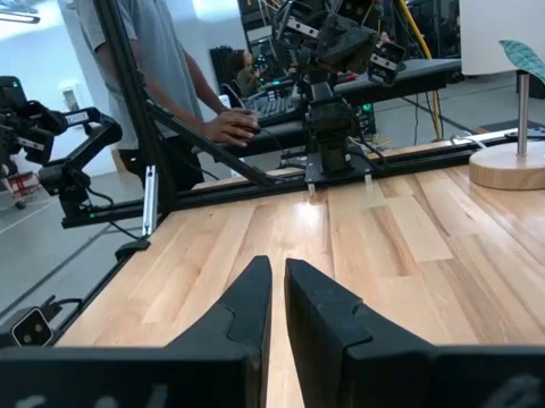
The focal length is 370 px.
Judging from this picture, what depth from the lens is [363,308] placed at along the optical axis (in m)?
0.075

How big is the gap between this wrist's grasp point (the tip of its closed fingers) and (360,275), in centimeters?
34.7

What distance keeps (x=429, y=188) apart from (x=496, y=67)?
200 mm

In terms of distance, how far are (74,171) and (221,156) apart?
1.170ft

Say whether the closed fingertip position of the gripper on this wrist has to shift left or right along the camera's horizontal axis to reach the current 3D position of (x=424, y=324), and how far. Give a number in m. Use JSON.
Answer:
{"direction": "right", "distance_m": 0.135}

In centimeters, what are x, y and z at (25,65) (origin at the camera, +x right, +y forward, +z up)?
(-325.6, 463.3, 183.8)

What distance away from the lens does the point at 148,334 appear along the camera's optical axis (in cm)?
41.1

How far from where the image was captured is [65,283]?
2721mm

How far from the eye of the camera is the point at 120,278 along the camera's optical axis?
0.556 meters

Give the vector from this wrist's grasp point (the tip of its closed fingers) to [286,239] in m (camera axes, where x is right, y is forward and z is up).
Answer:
(0.018, 0.457, -0.035)

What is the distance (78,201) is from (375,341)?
3.035 ft

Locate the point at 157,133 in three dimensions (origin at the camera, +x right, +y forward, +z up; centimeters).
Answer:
(-23.3, 73.5, 14.3)

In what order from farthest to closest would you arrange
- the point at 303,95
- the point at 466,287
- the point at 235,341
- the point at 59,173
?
1. the point at 59,173
2. the point at 303,95
3. the point at 466,287
4. the point at 235,341

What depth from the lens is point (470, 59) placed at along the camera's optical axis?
21.01 inches

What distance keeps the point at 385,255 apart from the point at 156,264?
0.345 meters

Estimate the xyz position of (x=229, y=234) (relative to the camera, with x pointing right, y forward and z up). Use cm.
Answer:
(-7.4, 63.1, -5.1)

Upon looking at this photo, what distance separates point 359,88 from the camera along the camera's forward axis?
3.507 ft

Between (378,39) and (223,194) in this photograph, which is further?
(223,194)

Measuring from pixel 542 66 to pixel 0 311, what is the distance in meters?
3.181

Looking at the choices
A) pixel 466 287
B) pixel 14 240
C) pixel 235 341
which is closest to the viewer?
pixel 235 341

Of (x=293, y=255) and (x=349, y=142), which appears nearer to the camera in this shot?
(x=293, y=255)

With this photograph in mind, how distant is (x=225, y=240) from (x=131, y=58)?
0.401 metres

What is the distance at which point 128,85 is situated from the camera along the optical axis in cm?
69.6

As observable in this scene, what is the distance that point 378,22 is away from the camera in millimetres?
538

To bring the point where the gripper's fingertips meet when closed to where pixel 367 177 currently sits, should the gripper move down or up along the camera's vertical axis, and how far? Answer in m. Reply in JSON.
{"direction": "up", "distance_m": 0.069}

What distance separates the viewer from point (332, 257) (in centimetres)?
48.7

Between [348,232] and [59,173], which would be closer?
[348,232]
